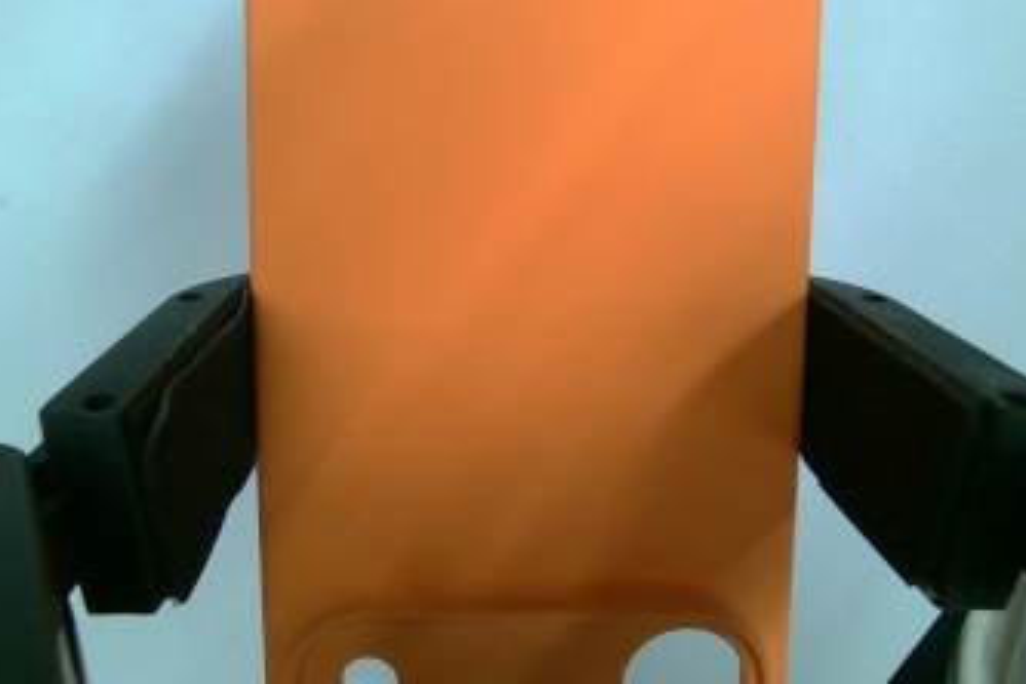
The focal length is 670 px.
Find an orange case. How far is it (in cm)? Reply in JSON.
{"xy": [531, 106], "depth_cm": 8.1}
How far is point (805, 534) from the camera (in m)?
0.187
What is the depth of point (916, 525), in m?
0.066
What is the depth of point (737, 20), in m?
0.081
